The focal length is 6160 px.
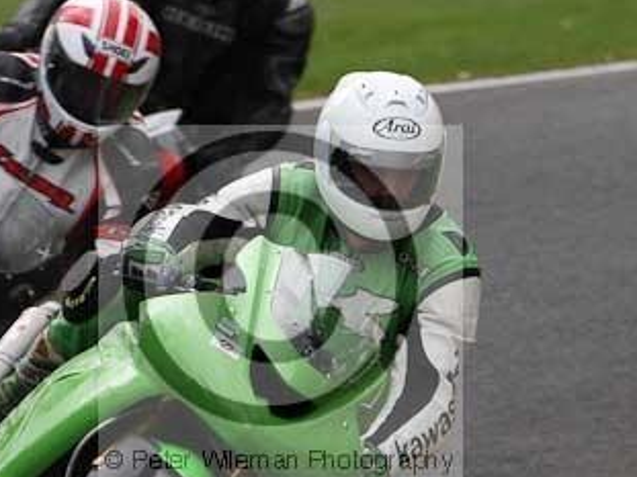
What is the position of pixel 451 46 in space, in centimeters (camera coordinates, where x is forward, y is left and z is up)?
(3468, -75, 108)

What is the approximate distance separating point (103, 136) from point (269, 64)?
616 centimetres

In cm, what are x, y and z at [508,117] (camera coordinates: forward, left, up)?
(3066, -95, 60)

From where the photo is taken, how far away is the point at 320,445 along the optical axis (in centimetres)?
1336

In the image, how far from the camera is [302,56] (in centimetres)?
2304

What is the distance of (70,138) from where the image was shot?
1669cm

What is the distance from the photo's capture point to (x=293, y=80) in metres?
23.1

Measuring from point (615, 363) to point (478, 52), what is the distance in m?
11.6

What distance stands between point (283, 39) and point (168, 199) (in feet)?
20.7

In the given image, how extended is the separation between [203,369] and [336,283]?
510mm

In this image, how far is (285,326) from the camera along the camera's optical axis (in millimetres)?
13413

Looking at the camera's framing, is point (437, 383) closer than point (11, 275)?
Yes

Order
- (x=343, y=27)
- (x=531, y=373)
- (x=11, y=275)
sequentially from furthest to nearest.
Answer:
(x=343, y=27), (x=531, y=373), (x=11, y=275)

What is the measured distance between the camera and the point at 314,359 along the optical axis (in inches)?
529

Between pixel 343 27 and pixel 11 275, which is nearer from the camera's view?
pixel 11 275

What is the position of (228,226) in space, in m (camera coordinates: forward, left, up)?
(14.09, 0.21, 0.03)

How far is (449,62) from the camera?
3380 centimetres

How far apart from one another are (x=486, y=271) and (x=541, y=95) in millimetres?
6619

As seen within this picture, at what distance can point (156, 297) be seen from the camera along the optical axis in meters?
13.7

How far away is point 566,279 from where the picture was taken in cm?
2494

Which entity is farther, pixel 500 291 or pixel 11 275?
pixel 500 291

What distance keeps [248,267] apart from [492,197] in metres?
13.8

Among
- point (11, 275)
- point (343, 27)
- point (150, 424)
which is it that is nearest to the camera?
point (150, 424)
